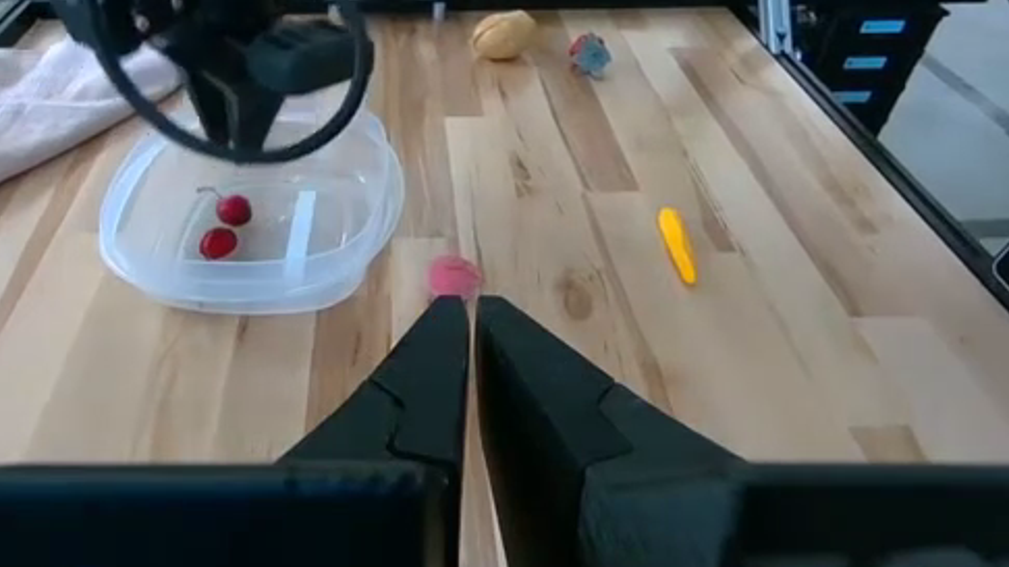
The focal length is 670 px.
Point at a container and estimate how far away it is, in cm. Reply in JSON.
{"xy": [324, 198], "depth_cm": 47.1}
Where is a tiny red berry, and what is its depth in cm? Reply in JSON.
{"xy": [219, 241], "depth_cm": 42.6}
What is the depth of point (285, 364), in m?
0.363
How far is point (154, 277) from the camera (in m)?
0.390
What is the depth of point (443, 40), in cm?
65.7
